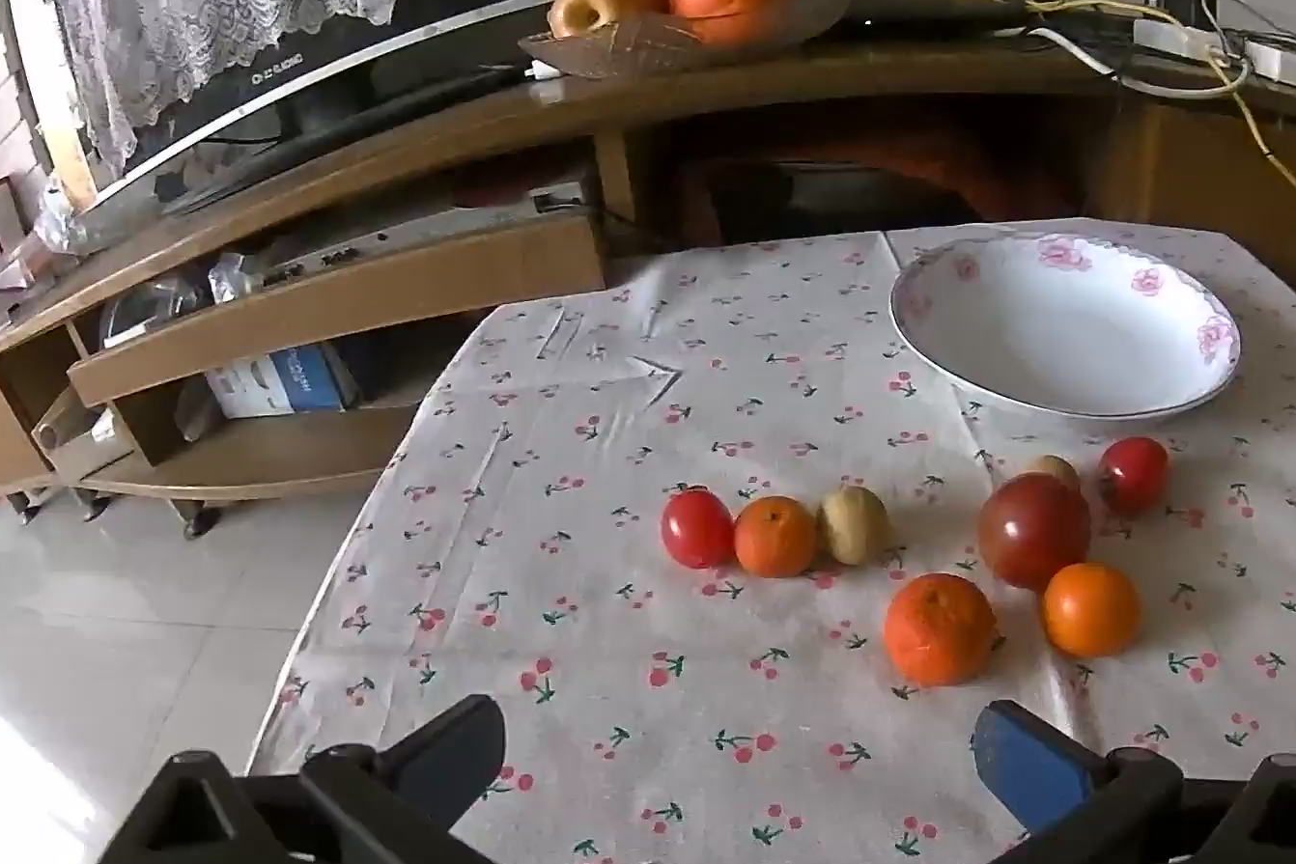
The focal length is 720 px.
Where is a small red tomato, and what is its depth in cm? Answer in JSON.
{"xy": [697, 526], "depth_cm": 26.8}
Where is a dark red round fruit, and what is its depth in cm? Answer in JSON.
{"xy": [1035, 522], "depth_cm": 23.1}
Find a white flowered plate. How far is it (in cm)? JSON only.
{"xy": [1052, 326], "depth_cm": 35.7}
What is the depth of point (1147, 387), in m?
0.310
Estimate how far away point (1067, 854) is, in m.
0.068
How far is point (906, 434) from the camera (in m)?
0.324
